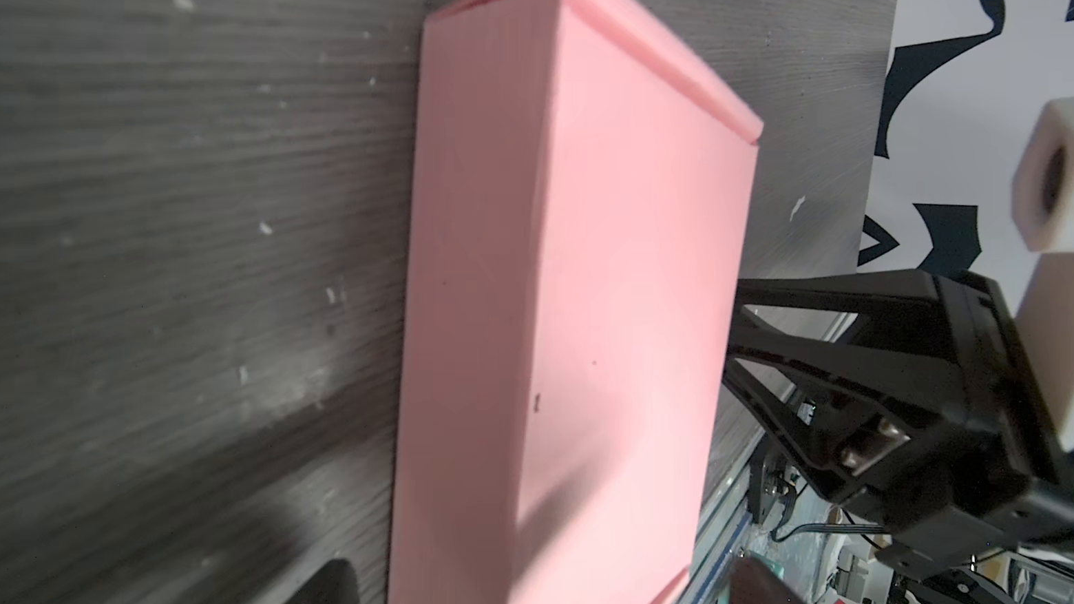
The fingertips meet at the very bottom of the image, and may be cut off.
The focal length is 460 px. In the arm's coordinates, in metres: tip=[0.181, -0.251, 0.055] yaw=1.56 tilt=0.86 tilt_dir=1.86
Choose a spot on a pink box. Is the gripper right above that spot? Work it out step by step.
Pink box: at (560, 357)
Spot straight below the gripper: (526, 582)
Error right in the image ≈ 0.010 m
Error up in the image ≈ 0.044 m
Image right, in the arm's axes = (cos(yaw), sin(yaw)) = (cos(1.56), sin(1.56)) = (0.011, 1.000)
Image up, in the arm's axes = (-sin(yaw), cos(yaw)) = (-1.000, 0.011)
Move = error right * image right + error up * image up = 0.010 * (0.011, 1.000) + 0.044 * (-1.000, 0.011) = (-0.044, 0.010) m
Target = tip + move = (0.181, -0.251) + (-0.044, 0.010) = (0.137, -0.241) m
Length of the move = sqrt((-0.044)^2 + 0.010^2) = 0.045 m
Lined up (within 0.02 m)? 0.045 >= 0.02, so no
